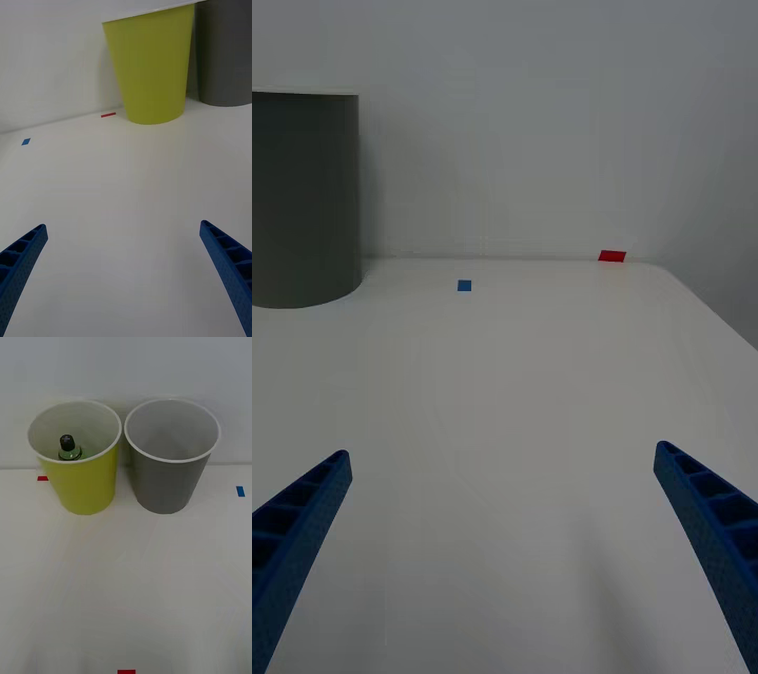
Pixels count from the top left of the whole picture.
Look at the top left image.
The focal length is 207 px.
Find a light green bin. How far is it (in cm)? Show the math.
Location: (152, 69)
Edge pixels: (148, 13), (170, 120)
Apparent span = sqrt((170 - 148)^2 + (120 - 13)^2) = 109 px
True span: about 23.1 cm
Distance = focal length * true span / apparent span = 207 * 23.1 / 109 = 43.9 cm
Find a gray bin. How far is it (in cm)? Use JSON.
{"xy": [226, 53], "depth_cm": 45.8}
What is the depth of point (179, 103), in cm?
51.3
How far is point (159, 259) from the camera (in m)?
0.242
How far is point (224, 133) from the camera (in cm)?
43.3
